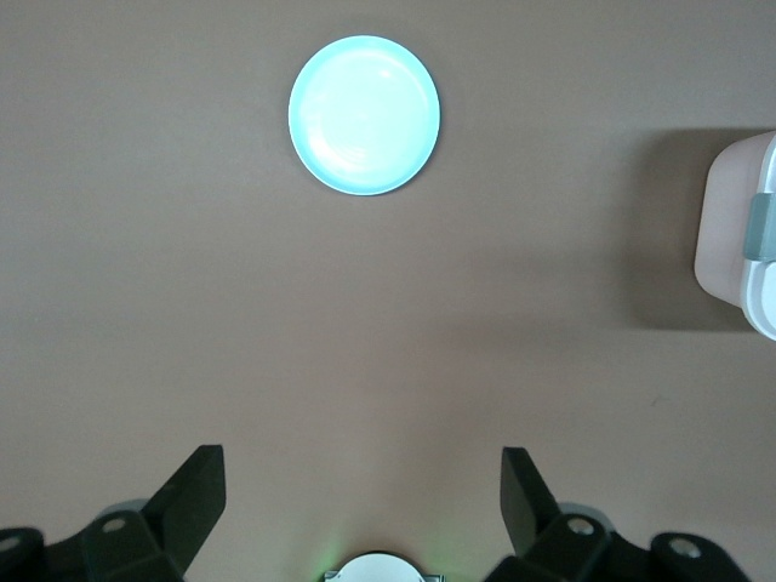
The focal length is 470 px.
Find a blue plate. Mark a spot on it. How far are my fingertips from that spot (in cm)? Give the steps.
Where the fingertips would meet: at (362, 473), depth: about 16.4 cm
Blue plate: at (365, 100), depth: about 57.9 cm
Forward = object depth - fingertip depth = 57.9 - 16.4 = 41.5 cm
Right of the fingertips: about -2.2 cm
Down from the fingertips: about -30.5 cm
Straight-line distance = sqrt(forward^2 + right^2 + down^2) = sqrt(41.5^2 + (-2.2)^2 + (-30.5)^2) = 51.5 cm
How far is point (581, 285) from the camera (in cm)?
62.2
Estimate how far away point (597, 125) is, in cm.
58.0
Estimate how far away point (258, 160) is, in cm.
60.4
